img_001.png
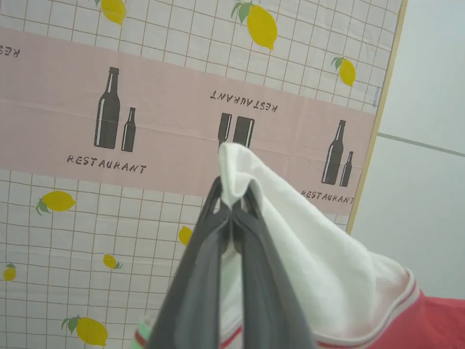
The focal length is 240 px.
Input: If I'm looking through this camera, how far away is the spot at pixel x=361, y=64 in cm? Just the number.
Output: 64.4
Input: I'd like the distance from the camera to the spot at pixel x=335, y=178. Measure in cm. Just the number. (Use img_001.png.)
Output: 68.8
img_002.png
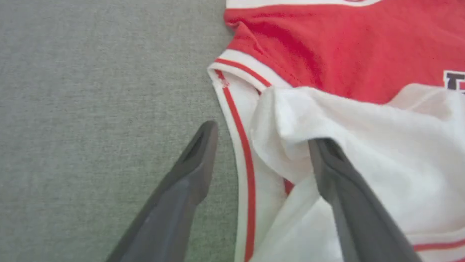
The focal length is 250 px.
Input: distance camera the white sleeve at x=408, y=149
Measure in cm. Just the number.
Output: 11.0
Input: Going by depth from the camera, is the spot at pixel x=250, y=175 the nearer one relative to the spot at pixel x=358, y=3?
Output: Yes
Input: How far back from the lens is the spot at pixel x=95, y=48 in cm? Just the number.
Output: 17.2
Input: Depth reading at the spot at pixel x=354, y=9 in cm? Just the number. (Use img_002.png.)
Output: 17.1
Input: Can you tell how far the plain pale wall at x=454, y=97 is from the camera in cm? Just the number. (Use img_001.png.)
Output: 76.3
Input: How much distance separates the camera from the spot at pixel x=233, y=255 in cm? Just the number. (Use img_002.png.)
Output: 11.5
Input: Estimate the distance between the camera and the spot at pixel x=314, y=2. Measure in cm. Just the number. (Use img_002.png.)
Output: 16.6
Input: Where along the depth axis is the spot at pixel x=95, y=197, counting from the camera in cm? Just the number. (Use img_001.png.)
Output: 56.4
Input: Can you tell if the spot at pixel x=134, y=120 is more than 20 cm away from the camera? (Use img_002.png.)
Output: No
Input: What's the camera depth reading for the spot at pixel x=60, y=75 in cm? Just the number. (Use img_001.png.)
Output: 49.3
